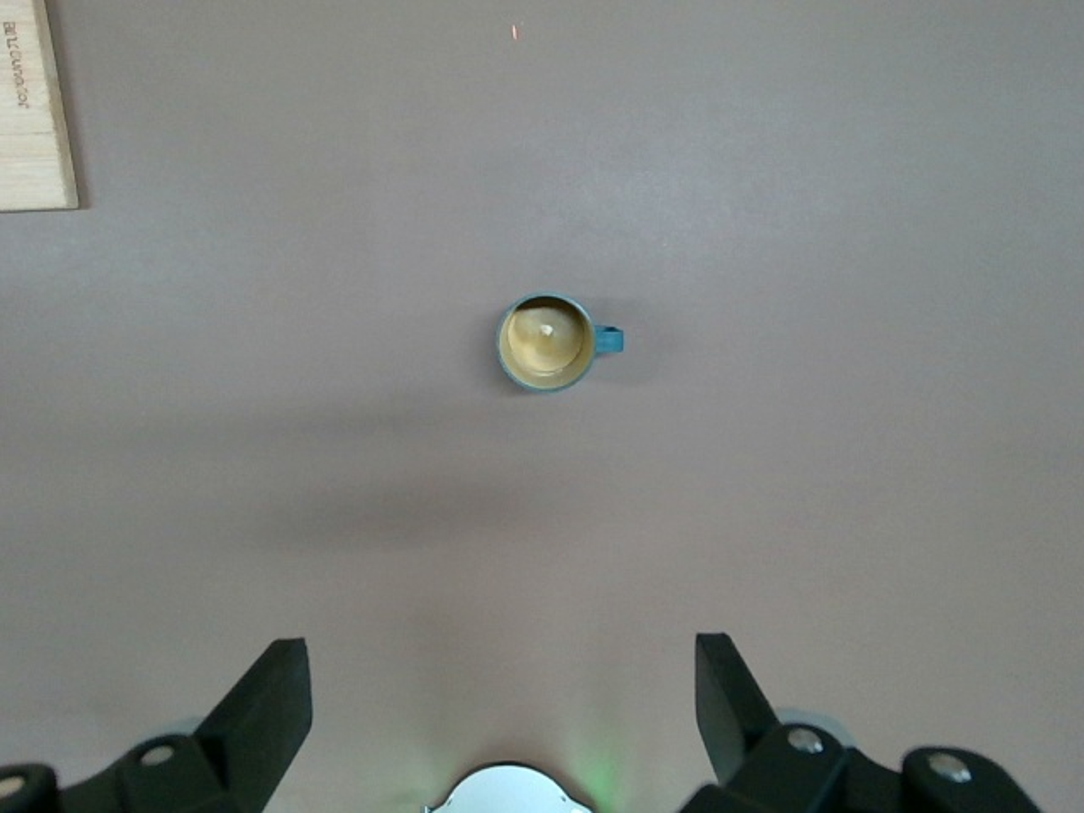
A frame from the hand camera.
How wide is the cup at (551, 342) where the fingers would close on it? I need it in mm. 92 mm.
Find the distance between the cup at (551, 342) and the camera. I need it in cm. 62.4 cm.
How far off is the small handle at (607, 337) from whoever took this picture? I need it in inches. 23.3 in.
